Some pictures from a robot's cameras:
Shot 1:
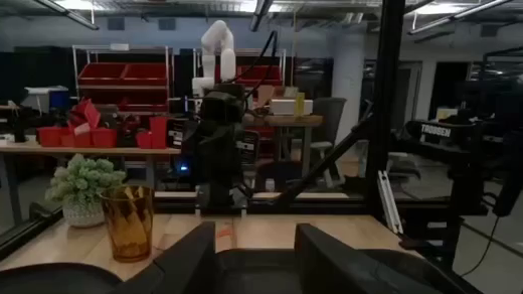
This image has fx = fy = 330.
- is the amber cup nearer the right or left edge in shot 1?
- left
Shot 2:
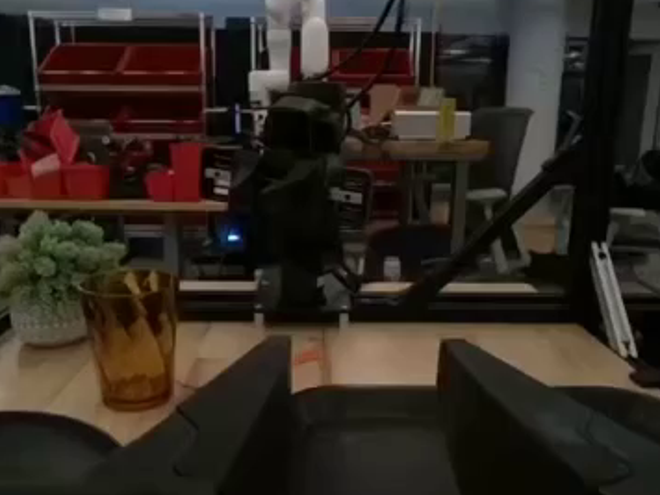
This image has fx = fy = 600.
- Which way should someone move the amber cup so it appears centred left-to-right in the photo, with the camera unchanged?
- right
